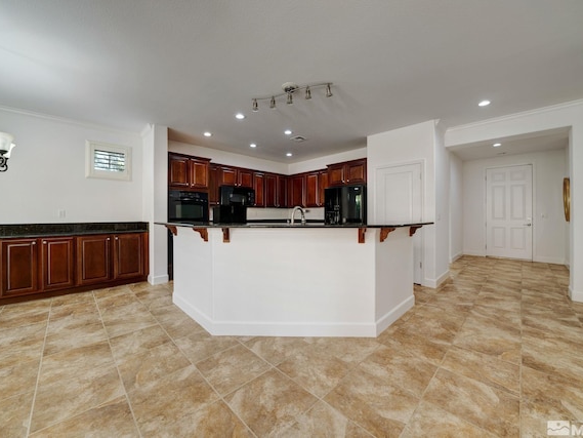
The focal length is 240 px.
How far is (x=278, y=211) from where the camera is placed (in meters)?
6.69

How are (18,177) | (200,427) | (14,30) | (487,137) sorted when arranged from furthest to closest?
1. (487,137)
2. (18,177)
3. (14,30)
4. (200,427)

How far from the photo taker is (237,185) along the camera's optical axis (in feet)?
18.0

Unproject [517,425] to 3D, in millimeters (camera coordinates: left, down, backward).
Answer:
(-1230, 1124, -1359)

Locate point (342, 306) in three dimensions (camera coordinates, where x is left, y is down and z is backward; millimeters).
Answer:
(-477, 826, -2290)

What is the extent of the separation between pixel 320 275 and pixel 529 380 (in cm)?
160

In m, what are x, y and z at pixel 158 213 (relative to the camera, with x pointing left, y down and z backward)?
(2.21, -0.09, -3.84)

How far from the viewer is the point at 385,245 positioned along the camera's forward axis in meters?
2.45

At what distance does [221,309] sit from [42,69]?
2982mm

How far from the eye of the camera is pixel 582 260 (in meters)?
3.31

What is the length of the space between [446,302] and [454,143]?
2.65 metres

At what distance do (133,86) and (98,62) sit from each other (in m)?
0.45

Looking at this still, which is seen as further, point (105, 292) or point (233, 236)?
point (105, 292)

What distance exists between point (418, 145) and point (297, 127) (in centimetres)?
197

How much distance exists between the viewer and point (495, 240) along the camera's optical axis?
614 cm

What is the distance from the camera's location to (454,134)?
415 cm

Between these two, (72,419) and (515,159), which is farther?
(515,159)

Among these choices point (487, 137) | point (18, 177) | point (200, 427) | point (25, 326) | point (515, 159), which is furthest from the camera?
point (515, 159)

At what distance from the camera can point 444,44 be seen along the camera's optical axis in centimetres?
206

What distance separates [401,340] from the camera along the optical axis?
225cm

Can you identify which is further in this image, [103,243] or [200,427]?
[103,243]

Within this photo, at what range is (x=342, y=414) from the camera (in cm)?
139

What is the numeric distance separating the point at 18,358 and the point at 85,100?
9.46ft
